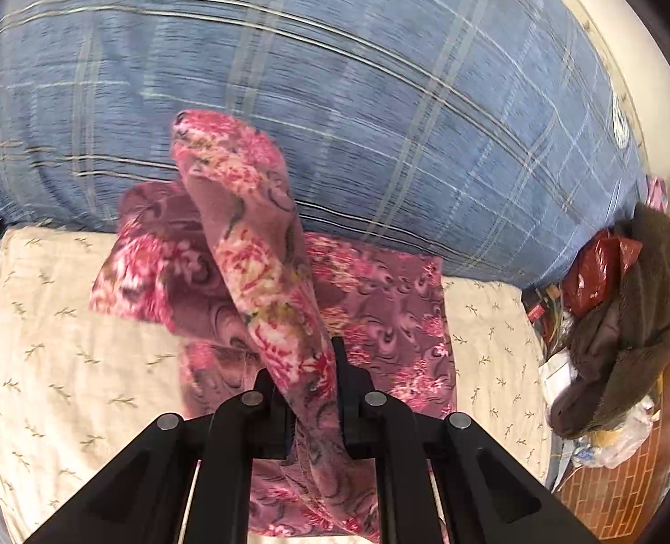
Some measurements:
which one is more distant the point at x=534, y=280 or the point at x=530, y=168

point at x=534, y=280

Work out how far the point at x=430, y=391 is from the camera's viewpoint. Give it in millimetres. Roughly is fine. Digits only.

273

What depth would a depth sensor at the camera report for the point at x=455, y=349? Give it in millimetres. Roughly is fine. Digits only.

358

The point at x=348, y=86 or the point at x=435, y=364: which one is nearer the camera?

point at x=348, y=86

